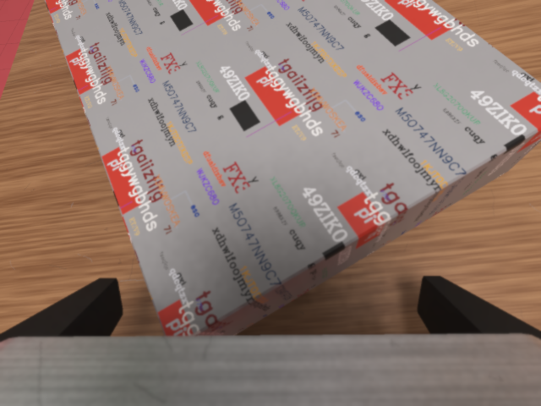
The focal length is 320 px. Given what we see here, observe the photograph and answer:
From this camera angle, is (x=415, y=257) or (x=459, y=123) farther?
(x=415, y=257)

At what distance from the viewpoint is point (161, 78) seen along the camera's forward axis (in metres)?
0.146

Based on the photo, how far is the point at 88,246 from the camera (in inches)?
6.77

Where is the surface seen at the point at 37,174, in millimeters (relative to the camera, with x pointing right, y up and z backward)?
(-143, 17, -197)

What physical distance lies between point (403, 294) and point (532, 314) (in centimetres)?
4.8

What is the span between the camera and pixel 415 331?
13.1 cm

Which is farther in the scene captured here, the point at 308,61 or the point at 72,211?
the point at 72,211

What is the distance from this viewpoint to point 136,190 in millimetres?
125

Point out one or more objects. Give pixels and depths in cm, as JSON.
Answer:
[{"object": "box", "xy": [284, 137], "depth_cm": 12.3}]

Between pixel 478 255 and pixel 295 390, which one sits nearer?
pixel 295 390

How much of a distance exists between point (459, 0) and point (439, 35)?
0.098 m

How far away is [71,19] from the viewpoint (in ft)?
0.572

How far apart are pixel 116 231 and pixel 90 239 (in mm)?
15

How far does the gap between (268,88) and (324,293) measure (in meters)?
0.092

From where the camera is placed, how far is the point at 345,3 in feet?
0.474

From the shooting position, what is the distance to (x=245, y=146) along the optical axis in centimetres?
12.4

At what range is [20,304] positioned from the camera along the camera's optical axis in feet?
0.543

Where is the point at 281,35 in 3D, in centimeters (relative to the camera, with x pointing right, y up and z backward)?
(0.5, 7.5, -14.3)
